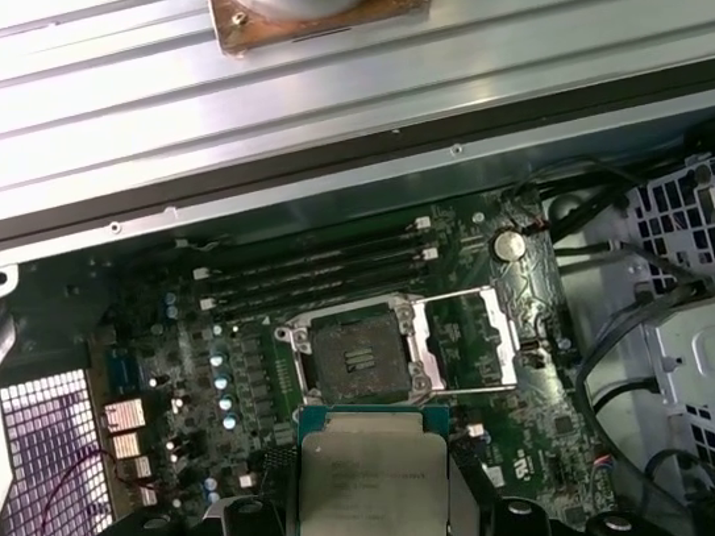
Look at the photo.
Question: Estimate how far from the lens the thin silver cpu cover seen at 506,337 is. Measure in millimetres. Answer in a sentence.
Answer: Measured from the camera, the thin silver cpu cover seen at 506,337 is 303 millimetres away.

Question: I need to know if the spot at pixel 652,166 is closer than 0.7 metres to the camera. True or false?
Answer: true

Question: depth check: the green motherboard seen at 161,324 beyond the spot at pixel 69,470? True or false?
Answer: true

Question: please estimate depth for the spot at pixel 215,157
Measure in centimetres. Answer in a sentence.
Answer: The distance between the lens and the spot at pixel 215,157 is 37.5 centimetres.

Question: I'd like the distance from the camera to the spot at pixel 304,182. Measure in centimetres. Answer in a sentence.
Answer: The camera is separated from the spot at pixel 304,182 by 20.4 centimetres.

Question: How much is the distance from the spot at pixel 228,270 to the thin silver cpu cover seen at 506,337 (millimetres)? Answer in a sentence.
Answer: As the crow flies, the spot at pixel 228,270 to the thin silver cpu cover seen at 506,337 is 181 millimetres.

